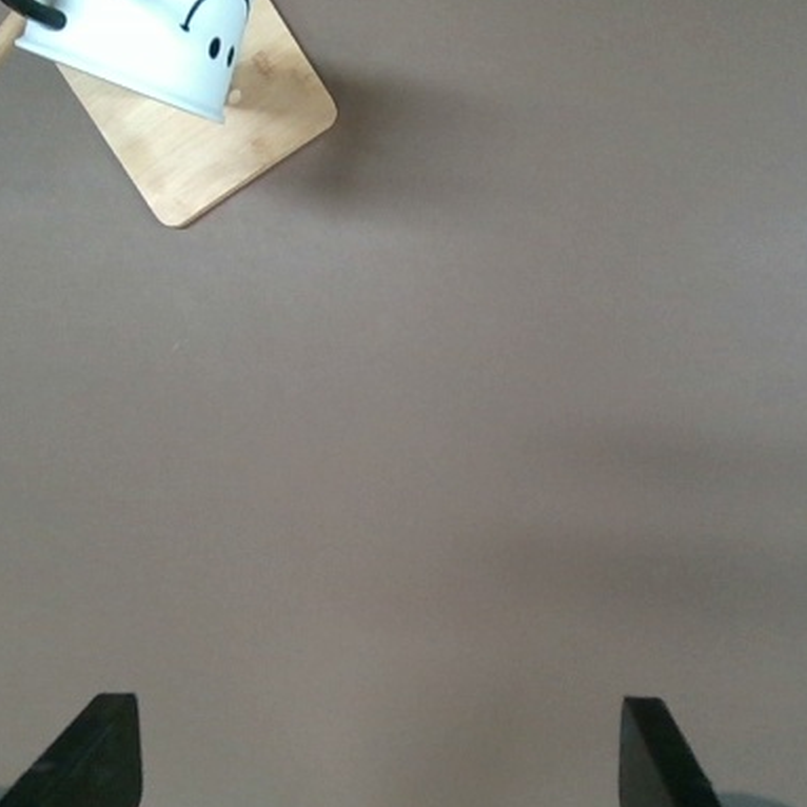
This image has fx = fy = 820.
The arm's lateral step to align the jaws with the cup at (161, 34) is 102 mm left.
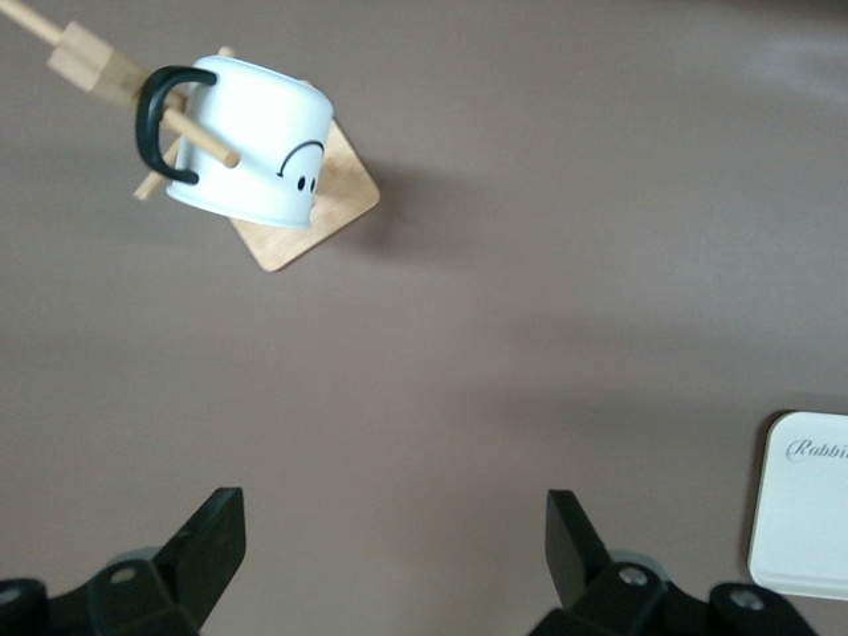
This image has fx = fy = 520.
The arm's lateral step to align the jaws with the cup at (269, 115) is 82 mm left.
